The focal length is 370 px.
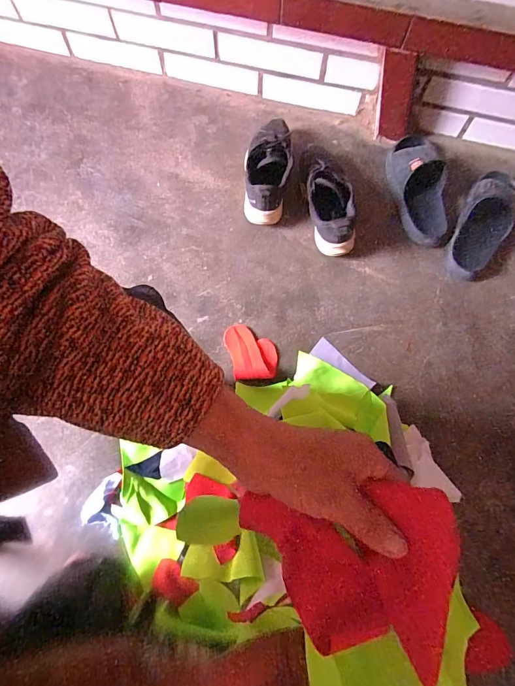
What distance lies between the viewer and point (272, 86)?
89.1 centimetres

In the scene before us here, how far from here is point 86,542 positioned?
2.154ft

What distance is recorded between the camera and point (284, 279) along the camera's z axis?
0.80m

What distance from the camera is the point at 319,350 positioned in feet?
2.48

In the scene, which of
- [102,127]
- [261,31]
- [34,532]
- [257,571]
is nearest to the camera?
[257,571]

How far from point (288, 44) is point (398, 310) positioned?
61.1 centimetres

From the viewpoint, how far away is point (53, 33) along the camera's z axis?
886 millimetres

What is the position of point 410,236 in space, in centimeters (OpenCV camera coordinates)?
(33.6, -23.4, 81.1)

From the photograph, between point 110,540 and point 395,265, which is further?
point 395,265

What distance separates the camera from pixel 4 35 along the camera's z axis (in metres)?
0.92

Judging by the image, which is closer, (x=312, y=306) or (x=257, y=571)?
(x=257, y=571)

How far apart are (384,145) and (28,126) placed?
2.793ft

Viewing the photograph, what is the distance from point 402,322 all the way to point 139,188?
66.0cm

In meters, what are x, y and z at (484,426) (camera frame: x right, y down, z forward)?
(0.440, 0.163, 0.717)

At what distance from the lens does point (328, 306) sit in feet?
2.56

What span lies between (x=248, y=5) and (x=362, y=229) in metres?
0.48

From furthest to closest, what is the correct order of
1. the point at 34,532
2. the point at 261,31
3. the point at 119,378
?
the point at 261,31
the point at 34,532
the point at 119,378

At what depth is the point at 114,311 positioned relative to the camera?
0.24 m

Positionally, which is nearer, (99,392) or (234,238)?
(99,392)

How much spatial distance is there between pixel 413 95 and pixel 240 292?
1.907 ft

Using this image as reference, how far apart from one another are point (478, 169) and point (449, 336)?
1.456 feet

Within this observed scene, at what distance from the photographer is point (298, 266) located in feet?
2.64

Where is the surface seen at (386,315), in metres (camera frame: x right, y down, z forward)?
(0.272, -0.058, 0.779)
